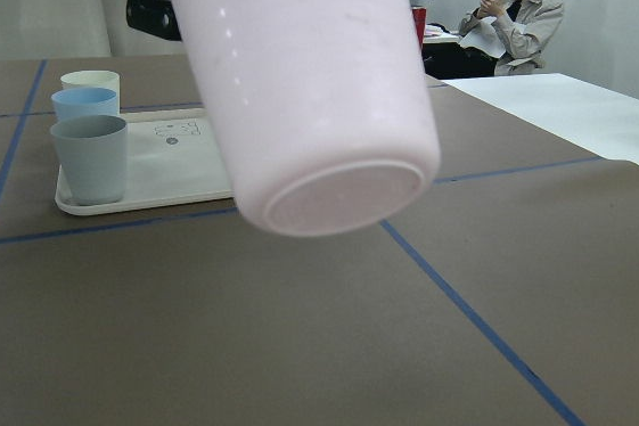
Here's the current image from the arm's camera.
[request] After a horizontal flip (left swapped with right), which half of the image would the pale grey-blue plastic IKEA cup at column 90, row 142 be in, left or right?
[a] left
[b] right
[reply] [b] right
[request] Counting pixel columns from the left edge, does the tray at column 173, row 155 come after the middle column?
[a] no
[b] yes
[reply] [a] no
